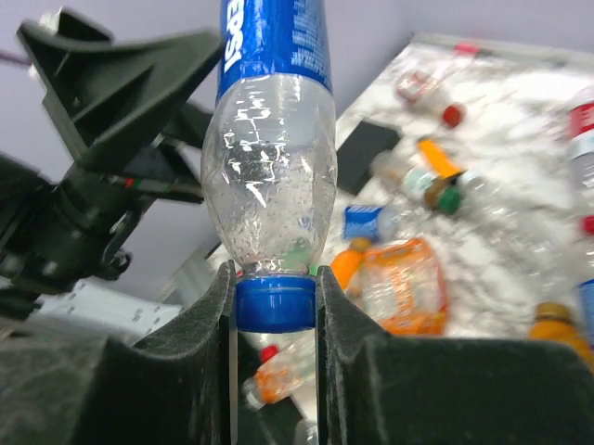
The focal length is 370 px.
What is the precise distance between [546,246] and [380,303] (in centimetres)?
23.8

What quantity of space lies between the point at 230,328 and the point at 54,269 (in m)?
0.226

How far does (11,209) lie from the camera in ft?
0.747

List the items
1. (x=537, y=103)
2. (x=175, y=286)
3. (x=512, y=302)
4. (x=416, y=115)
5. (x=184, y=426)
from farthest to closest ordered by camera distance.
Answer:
(x=175, y=286)
(x=416, y=115)
(x=537, y=103)
(x=512, y=302)
(x=184, y=426)

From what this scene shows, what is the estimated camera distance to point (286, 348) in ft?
1.889

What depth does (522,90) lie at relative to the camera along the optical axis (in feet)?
2.066

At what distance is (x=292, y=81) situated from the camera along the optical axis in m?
0.142

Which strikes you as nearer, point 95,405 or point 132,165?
point 95,405

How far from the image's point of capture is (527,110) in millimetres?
606

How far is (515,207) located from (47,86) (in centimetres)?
57.5

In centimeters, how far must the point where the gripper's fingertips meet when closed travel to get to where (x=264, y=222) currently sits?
2.8

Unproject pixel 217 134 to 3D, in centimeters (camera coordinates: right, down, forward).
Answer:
(-3.3, -3.6, 14.4)

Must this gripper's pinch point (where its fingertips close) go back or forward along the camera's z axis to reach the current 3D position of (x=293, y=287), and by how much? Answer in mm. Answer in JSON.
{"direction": "back", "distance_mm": 23}

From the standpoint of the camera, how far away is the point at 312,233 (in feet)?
0.443

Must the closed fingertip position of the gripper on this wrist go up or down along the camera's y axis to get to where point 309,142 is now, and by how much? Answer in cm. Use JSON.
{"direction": "up", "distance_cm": 5.1}

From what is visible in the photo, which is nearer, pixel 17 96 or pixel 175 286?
pixel 17 96

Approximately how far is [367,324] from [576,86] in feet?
2.309

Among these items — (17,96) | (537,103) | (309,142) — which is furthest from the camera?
(537,103)

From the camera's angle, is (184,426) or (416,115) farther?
(416,115)

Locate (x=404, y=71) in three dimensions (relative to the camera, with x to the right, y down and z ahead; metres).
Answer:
(0.236, -0.347, 0.818)

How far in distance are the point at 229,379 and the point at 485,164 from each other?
0.622 meters

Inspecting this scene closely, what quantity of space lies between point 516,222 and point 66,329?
2.174 feet

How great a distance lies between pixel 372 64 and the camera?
895mm

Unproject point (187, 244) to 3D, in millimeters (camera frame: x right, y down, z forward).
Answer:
(-266, 45, 864)

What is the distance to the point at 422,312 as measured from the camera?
1.597 ft

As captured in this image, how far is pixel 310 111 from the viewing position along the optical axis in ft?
0.467

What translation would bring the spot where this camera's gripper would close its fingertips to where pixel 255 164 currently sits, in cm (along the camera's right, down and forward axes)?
(-1.0, -4.2, -1.5)
